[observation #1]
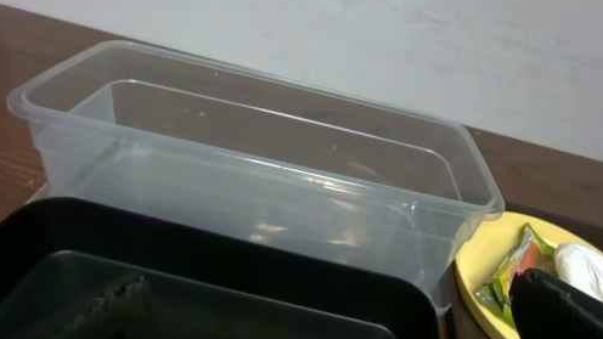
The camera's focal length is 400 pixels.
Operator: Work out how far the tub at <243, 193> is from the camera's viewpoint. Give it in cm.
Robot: 26.0 cm
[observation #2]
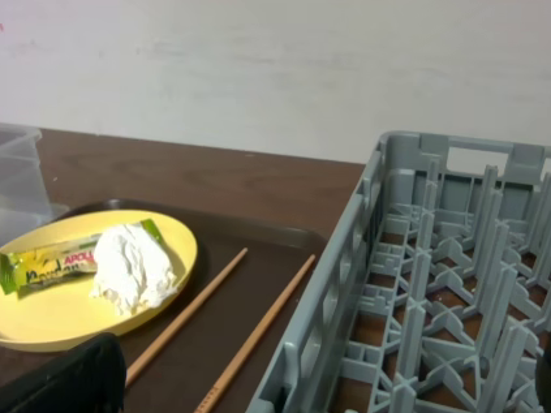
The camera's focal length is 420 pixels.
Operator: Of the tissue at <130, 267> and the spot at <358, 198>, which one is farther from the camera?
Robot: the tissue at <130, 267>
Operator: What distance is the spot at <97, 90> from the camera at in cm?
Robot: 70.6 cm
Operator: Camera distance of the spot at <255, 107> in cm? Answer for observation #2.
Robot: 62.0 cm
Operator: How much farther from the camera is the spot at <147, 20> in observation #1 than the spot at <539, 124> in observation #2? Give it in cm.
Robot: 9.4 cm
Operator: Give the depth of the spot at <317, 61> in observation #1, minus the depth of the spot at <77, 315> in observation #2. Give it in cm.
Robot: 22.7 cm
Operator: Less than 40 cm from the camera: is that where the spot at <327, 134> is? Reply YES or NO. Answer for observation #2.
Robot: NO
